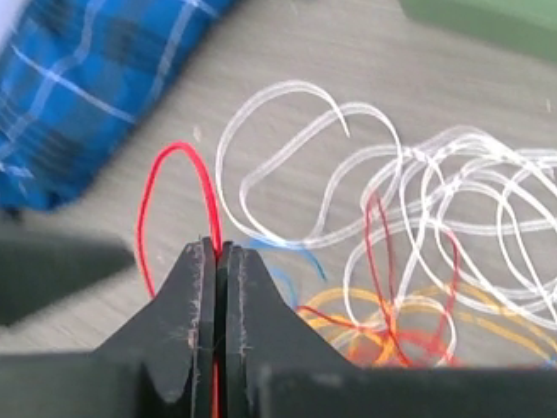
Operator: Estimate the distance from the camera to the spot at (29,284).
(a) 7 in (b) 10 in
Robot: b
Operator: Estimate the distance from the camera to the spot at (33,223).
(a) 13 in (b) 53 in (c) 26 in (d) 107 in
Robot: c
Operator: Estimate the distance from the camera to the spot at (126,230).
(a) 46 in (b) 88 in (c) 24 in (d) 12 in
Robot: c
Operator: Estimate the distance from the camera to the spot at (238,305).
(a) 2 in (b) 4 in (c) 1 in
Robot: b
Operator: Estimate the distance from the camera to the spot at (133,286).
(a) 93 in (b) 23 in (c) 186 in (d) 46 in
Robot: b
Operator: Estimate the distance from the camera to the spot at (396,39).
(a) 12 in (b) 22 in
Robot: b
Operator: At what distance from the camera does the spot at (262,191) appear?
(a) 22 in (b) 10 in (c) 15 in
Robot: a
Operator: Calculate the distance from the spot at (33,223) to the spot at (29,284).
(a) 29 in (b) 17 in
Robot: b
